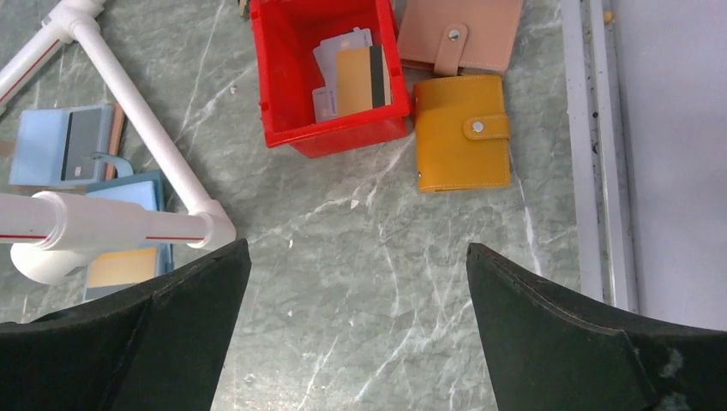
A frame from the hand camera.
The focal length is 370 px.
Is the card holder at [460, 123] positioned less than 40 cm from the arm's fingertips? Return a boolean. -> True
